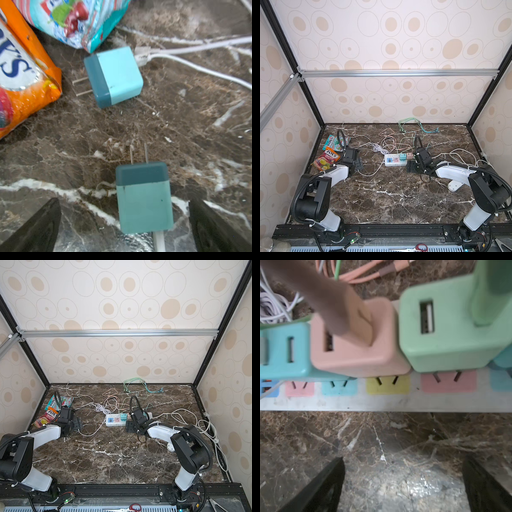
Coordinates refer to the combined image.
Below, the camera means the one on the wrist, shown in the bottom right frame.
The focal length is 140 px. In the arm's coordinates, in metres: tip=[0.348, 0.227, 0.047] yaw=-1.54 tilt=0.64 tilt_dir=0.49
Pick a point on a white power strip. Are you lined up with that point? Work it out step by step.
White power strip: pixel (398, 402)
Spot straight below the gripper: (413, 447)
Error right in the picture: about -0.003 m
Error up in the picture: about 0.038 m
Picture right, in the arm's axes = (cos(yaw), sin(yaw)) = (cos(-1.54), sin(-1.54)) = (0.031, -1.000)
Picture up, in the arm's axes = (-sin(yaw), cos(yaw)) = (1.000, 0.031)
Move = error right * picture right + error up * picture up = -0.003 * (0.031, -1.000) + 0.038 * (1.000, 0.031) = (0.038, 0.004) m
New position = tip + move = (0.348, 0.227) + (0.038, 0.004) = (0.386, 0.231) m
Length of the move = sqrt(0.038^2 + 0.004^2) = 0.038 m
Lined up (within 0.02 m)? 0.038 >= 0.02, so no
